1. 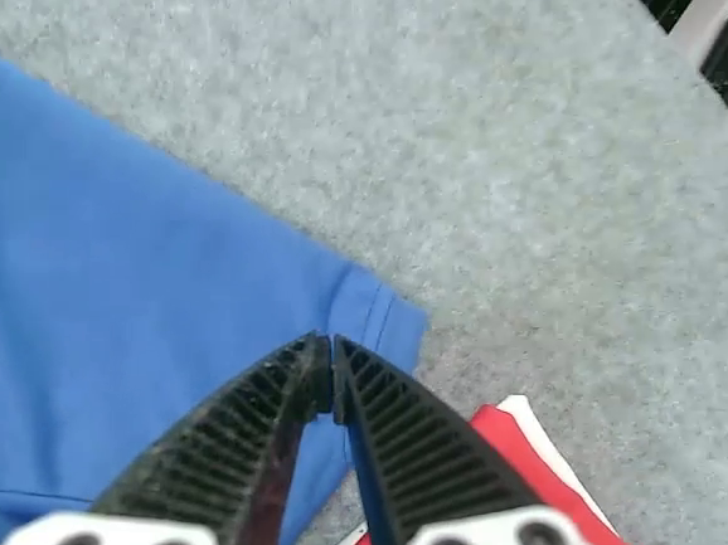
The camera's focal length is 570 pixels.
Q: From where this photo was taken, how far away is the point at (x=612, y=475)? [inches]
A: 11.5 in.
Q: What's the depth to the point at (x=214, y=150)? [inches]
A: 9.3 in.
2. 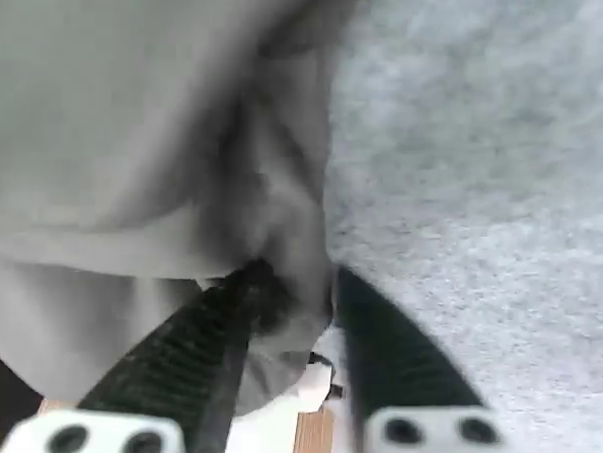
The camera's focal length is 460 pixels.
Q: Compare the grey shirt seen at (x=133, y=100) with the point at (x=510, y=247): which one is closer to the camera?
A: The grey shirt seen at (x=133, y=100).
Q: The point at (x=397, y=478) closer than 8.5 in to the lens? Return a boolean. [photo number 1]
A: True
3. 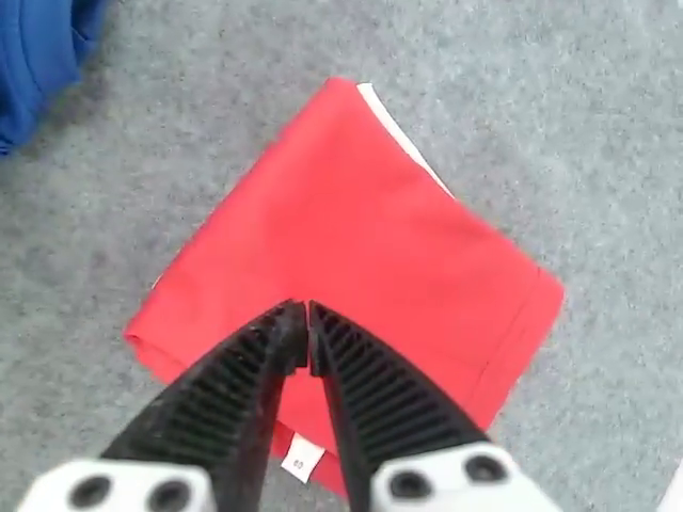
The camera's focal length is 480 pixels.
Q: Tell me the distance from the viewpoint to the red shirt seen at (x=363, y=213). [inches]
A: 9.2 in.
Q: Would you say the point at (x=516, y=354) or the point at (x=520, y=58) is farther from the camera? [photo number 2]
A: The point at (x=516, y=354).
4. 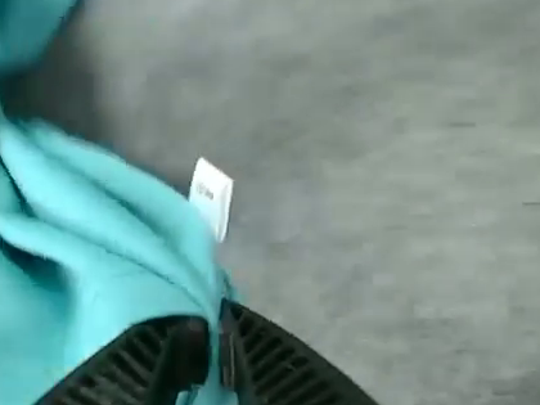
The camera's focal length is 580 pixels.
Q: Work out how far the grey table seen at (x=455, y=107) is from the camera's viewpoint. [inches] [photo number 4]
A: 8.6 in.
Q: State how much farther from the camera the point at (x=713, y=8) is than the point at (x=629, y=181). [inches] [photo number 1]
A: 30.1 in.
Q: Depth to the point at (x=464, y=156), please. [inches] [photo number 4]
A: 8.8 in.
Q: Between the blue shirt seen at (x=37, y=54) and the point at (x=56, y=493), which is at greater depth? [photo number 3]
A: The blue shirt seen at (x=37, y=54).
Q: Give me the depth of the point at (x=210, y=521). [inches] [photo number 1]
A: 3.2 in.
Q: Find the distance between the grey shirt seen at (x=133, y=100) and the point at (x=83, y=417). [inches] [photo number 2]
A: 2.4 in.
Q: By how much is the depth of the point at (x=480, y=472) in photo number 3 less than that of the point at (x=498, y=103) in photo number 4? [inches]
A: 5.5 in.
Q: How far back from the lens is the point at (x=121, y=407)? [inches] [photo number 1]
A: 8.9 in.
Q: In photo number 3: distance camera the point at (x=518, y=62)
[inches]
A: 11.3 in.
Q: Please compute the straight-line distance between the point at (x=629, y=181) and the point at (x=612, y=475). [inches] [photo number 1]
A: 5.9 in.
